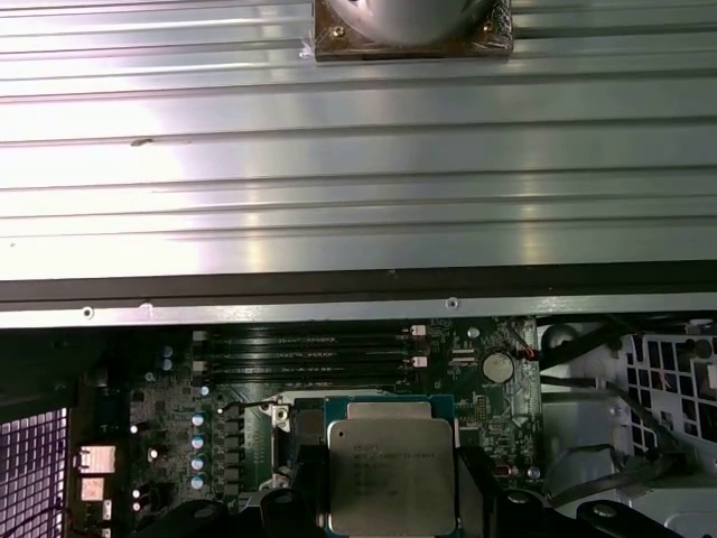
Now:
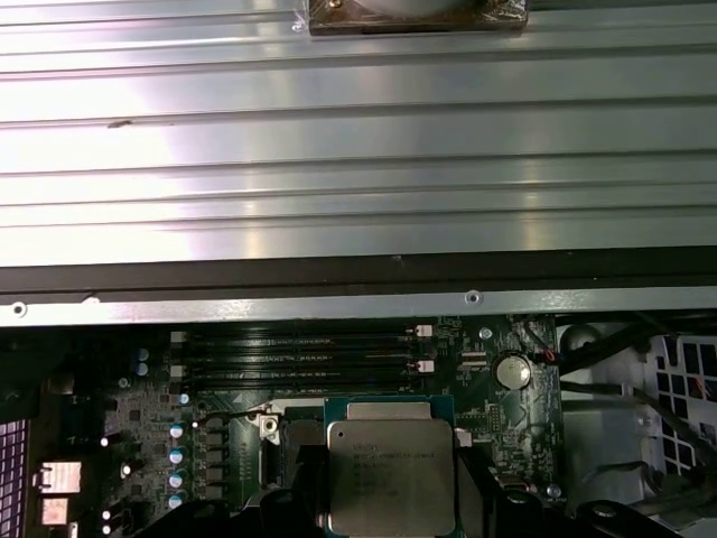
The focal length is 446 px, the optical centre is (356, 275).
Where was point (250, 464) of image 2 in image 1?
[263, 449]
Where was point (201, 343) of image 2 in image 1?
[219, 341]
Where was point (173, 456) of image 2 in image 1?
[194, 442]
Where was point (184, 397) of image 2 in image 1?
[204, 389]
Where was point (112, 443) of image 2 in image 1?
[140, 430]
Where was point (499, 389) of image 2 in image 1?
[485, 382]
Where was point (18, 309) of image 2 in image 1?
[87, 313]
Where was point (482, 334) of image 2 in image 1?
[470, 333]
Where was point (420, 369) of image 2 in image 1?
[415, 364]
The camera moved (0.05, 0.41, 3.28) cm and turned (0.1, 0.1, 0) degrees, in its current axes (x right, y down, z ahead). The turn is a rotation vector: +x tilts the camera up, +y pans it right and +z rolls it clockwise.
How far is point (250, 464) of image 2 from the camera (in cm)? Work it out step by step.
Match in image 1: (263, 449)
Lens distortion: small
With the camera's turn undone = (263, 449) rotated by (-0.1, -0.1, 0) degrees = (262, 450)
Parallax in y = 450 - 464 = -14 px
Pixels from centre = 450 - 275 = 175 px
Depth = (focal length * move down - pixels from centre * move ahead) / parallax = (446 * 0.41 - 175 * 3.28) / (-14) = (182.86 - 574) / (-14) = -391.14 / (-14) = 27.9 cm
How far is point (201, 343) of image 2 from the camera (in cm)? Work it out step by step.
Match in image 1: (219, 341)
Lens distortion: small
With the camera's turn undone = (219, 341) rotated by (-0.1, -0.1, 0) degrees = (218, 342)
Parallax in x = 218 - 201 = 17 px
Pixels from centre = 218 - 356 = -138 px
Depth = (focal length * move right - pixels from centre * move ahead) / parallax = (446 * 0.05 - (-138) * 3.28) / 17 = (22.3 - (-452.64)) / 17 = 474.94 / 17 = 27.9 cm
